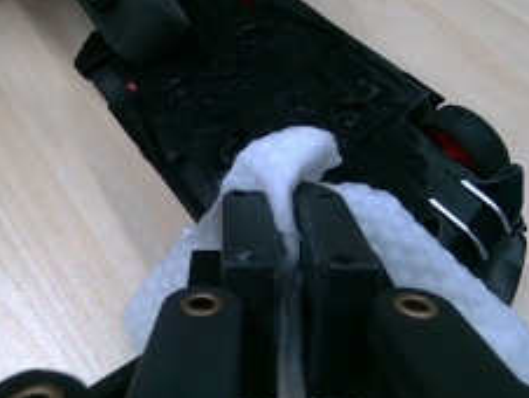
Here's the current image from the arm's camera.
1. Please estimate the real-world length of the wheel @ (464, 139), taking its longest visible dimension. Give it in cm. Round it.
It's about 2 centimeters long.
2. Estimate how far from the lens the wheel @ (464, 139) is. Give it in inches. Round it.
The wheel @ (464, 139) sits about 4 inches away.
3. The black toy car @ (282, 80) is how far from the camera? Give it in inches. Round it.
It's roughly 6 inches from the lens.
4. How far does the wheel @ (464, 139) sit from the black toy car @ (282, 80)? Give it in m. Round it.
It's about 0.06 meters.
